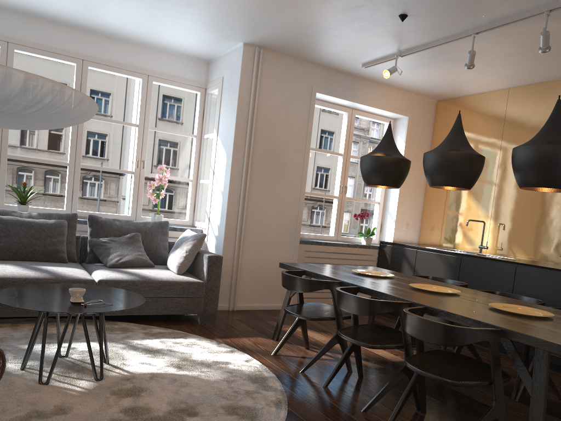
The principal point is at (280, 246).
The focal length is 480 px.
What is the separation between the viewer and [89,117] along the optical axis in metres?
2.94

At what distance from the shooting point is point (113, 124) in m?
54.8

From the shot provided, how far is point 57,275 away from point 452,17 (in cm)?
375

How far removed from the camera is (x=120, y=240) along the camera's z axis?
4.72 meters

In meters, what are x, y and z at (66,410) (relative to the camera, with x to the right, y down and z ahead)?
(-1.08, 0.82, 2.45)

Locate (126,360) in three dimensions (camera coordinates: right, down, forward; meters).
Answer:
(-1.04, 0.77, 3.27)

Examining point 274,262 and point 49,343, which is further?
point 274,262

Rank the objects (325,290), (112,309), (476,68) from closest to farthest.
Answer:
(112,309)
(476,68)
(325,290)

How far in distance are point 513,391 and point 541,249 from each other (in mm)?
2235

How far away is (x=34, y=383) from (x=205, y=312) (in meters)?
1.90

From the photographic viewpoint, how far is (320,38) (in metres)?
4.59

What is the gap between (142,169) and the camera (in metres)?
5.54

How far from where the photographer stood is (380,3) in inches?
146

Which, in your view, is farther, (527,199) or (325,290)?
(325,290)

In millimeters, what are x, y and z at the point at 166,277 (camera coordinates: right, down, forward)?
(-1026, 271, 4352)

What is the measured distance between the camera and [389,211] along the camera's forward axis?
6386 millimetres

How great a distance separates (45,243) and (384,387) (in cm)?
322

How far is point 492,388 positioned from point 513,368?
2030 mm

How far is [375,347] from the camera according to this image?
9.45 ft

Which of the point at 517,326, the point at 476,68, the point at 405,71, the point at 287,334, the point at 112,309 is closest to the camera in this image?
the point at 517,326

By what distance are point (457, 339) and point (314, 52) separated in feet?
12.1

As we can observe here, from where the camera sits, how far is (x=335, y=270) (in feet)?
13.3

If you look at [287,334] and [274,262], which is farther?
[274,262]
